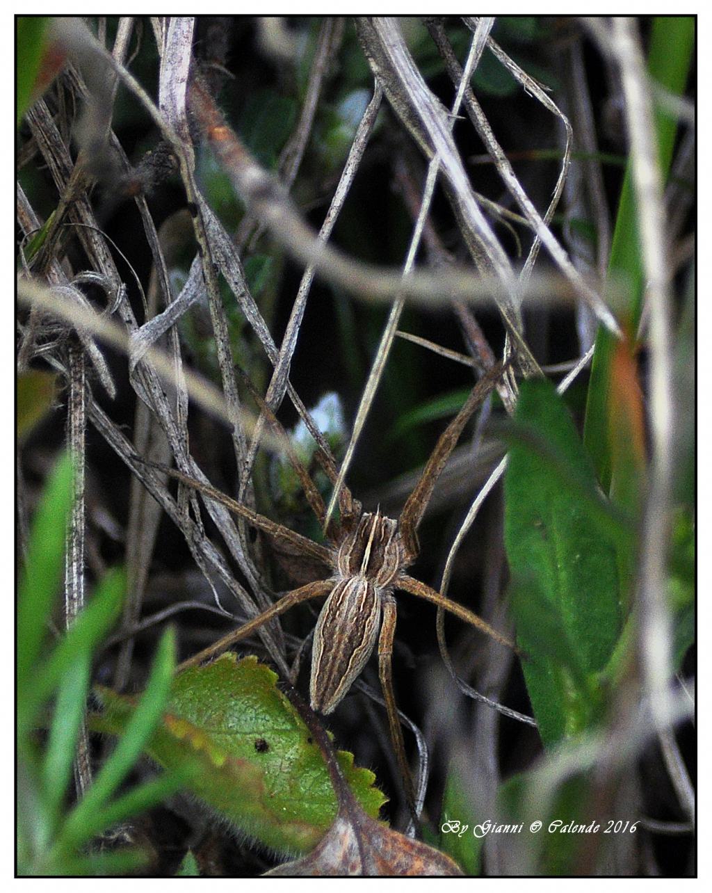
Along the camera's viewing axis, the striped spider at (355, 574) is 3 inches out.
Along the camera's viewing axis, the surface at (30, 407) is 3 inches out.
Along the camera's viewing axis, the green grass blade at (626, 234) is 3 inches out.
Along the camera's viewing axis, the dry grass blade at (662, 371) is 2 inches out.
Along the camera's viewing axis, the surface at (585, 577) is 3 inches out.
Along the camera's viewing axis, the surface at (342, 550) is 3 inches out.
